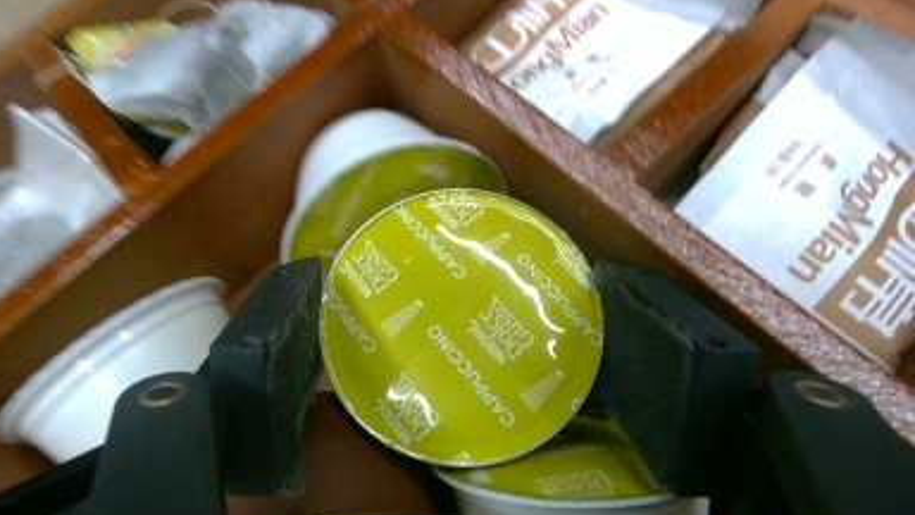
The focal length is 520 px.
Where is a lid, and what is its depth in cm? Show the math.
Pixel: (461, 330)
Endpoints: (320, 326), (601, 326)
Apparent size = 601 − 320 = 281 px
Real size ≈ 4.6 cm
Depth = focal length × real size ÷ apparent size = 520 × 4.6 ÷ 281 = 8.5 cm
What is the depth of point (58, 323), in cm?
10.8
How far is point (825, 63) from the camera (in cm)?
10.3
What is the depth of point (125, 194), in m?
0.109
